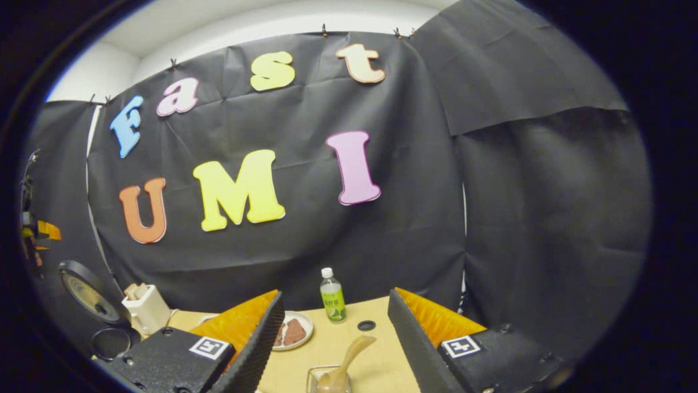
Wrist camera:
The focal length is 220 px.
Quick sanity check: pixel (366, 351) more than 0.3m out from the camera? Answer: yes
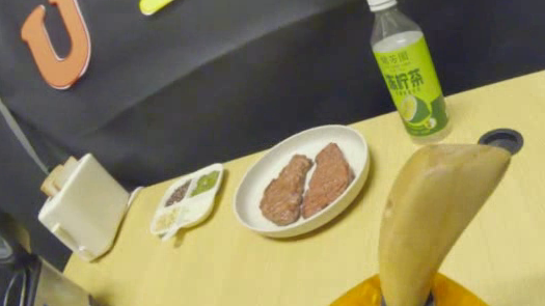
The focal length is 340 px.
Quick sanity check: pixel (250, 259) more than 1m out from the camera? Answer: no
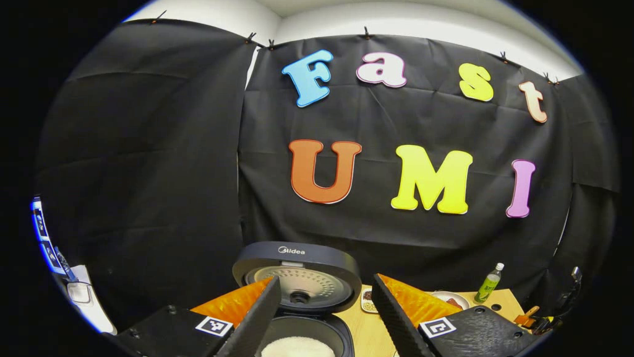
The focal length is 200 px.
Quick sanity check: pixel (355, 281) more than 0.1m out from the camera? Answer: yes
